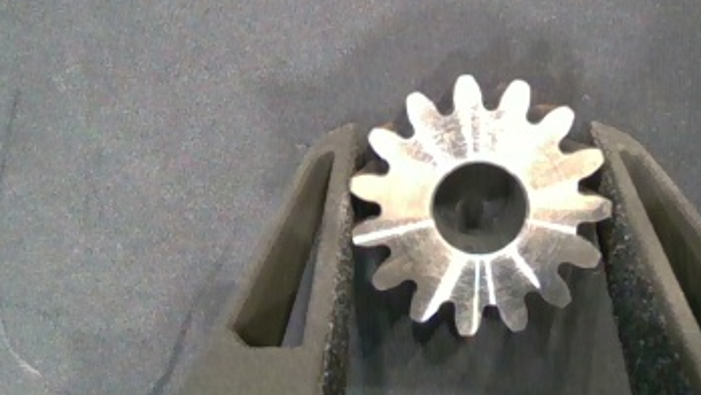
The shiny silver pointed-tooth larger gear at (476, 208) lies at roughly 117 mm from the camera.
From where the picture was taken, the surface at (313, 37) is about 126 mm away.
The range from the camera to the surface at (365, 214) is 115 mm.
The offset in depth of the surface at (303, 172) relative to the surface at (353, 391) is -28 mm.
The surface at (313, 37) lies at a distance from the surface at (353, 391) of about 72 mm.
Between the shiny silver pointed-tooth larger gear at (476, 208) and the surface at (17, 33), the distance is 97 mm.
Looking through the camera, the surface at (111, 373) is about 142 mm away.
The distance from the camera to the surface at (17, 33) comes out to 135 mm.
